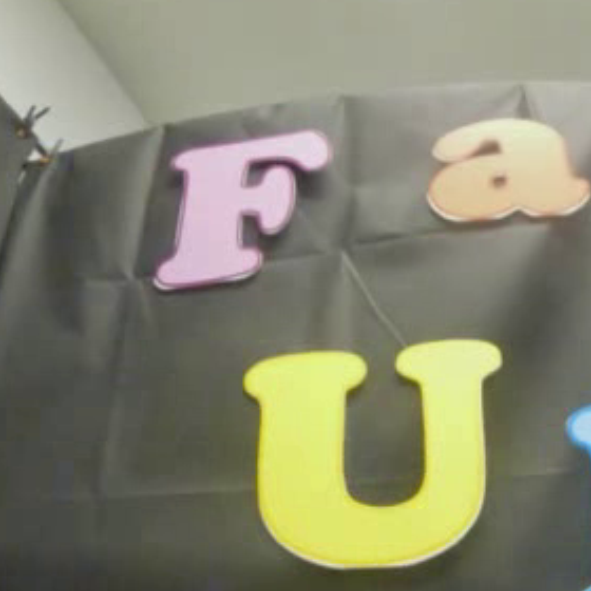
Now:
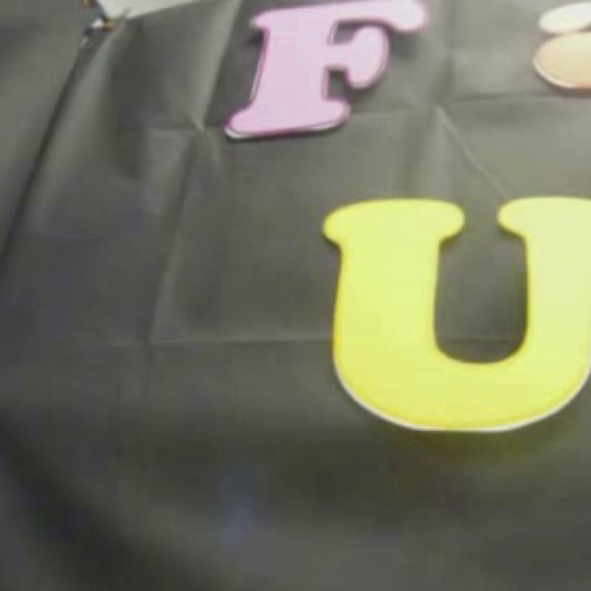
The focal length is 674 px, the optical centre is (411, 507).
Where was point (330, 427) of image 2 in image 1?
[260, 565]
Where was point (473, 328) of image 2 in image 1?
[379, 471]
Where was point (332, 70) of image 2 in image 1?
[246, 216]
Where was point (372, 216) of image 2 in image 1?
[285, 370]
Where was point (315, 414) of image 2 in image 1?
[246, 555]
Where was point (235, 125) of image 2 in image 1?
[161, 277]
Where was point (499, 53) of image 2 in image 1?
[397, 187]
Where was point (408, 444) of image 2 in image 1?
[329, 577]
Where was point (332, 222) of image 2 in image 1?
[251, 377]
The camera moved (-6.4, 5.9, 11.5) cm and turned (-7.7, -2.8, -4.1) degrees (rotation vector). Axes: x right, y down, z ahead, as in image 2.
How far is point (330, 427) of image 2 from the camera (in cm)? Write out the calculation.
Match in image 1: (260, 565)
Lens distortion: too large to triangulate
Depth by eye ≈ 76.5 cm
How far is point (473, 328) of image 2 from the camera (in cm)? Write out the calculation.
Match in image 1: (379, 471)
Lens distortion: too large to triangulate
Depth by eye ≈ 76.8 cm
